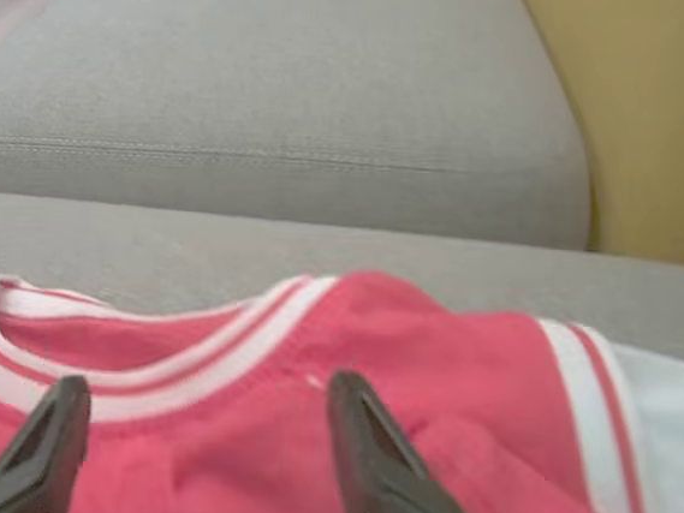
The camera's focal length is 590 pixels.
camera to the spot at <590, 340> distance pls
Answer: 18.6 cm
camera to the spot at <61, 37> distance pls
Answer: 53.3 cm
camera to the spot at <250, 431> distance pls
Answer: 14.9 cm
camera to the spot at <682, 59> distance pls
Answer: 43.5 cm
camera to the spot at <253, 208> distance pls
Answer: 43.9 cm
